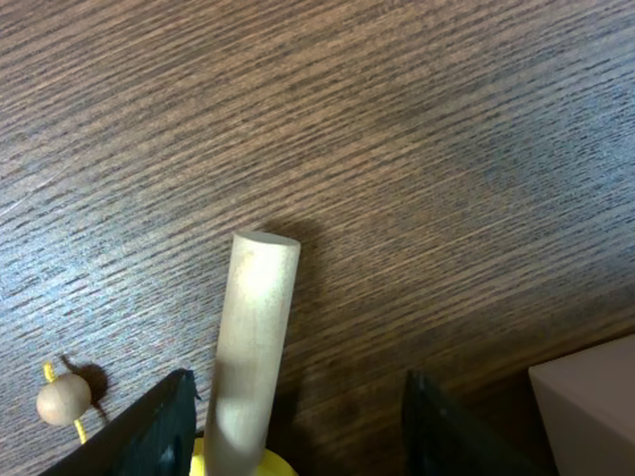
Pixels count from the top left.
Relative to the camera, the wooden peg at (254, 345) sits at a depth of 9.5 centimeters.
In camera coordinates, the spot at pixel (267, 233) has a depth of 10.3 centimeters.
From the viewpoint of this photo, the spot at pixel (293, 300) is 11.1 centimeters away.
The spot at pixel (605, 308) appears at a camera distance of 11.3 centimeters.
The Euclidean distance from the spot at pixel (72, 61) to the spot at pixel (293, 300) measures 8.4 centimeters.
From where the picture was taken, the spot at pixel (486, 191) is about 11.2 centimeters away.
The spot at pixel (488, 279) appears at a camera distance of 11.2 centimeters.
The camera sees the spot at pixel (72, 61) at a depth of 10.8 centimeters.
